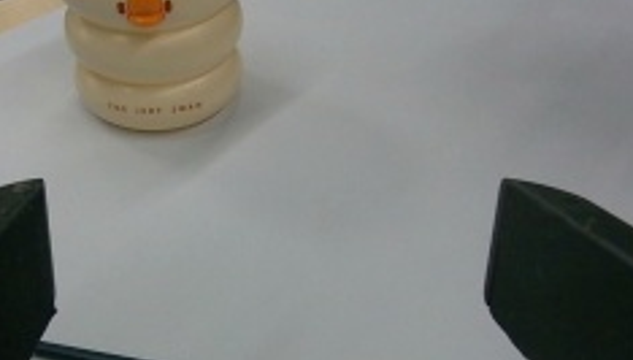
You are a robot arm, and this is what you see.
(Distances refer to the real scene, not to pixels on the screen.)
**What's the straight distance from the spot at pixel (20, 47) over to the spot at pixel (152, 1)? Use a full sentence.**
The actual distance between the spot at pixel (20, 47) and the spot at pixel (152, 1) is close to 185 mm.

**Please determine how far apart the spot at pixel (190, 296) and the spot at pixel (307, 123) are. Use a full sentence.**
A straight line from the spot at pixel (190, 296) to the spot at pixel (307, 123) would be 143 mm long.

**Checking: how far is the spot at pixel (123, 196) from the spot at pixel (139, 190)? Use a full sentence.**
A straight line from the spot at pixel (123, 196) to the spot at pixel (139, 190) would be 9 mm long.

